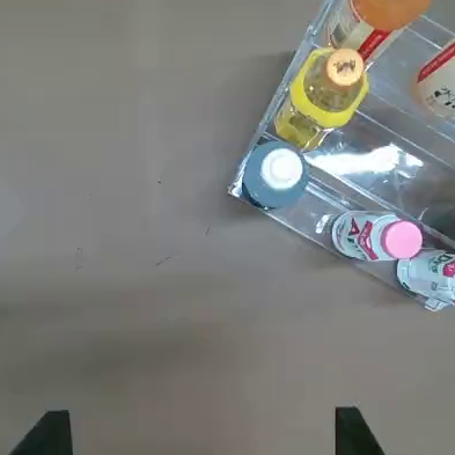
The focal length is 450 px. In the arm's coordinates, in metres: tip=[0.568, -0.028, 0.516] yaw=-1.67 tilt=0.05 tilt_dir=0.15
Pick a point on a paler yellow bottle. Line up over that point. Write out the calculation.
Paler yellow bottle: pixel (329, 87)
Going straight down, the gripper lands at: (231, 268)
Error right in the image: about 0.082 m
Error up in the image: about 0.171 m
Image right, in the arm's axes = (cos(yaw), sin(yaw)) = (cos(-1.67), sin(-1.67)) = (-0.099, -0.995)
Image up, in the arm's axes = (-sin(yaw), cos(yaw)) = (0.995, -0.099)
Move = error right * image right + error up * image up = 0.082 * (-0.099, -0.995) + 0.171 * (0.995, -0.099) = (0.162, -0.099) m
New position = tip + move = (0.568, -0.028) + (0.162, -0.099) = (0.730, -0.127) m
Distance to move = sqrt(0.162^2 + (-0.099)^2) = 0.190 m
Lined up before moving (within 0.02 m)? 0.190 >= 0.02, so no
